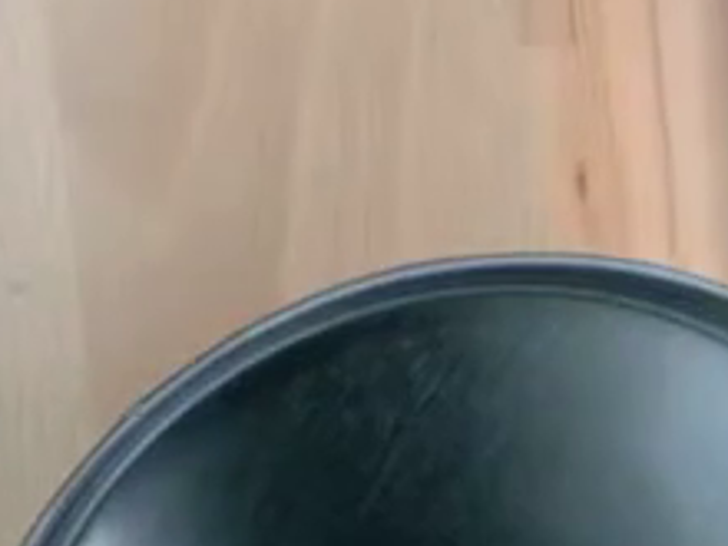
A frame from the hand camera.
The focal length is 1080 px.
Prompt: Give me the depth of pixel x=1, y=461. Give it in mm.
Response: Roughly 181 mm from the viewpoint.

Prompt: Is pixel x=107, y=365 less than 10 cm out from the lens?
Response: No.

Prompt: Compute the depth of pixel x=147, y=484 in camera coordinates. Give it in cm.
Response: Looks like 6.9 cm.

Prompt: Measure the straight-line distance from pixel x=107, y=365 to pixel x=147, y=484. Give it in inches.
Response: I get 4.7 in.

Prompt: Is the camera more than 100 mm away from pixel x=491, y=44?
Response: Yes.

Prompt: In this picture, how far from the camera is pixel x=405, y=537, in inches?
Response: 2.7 in from the camera.

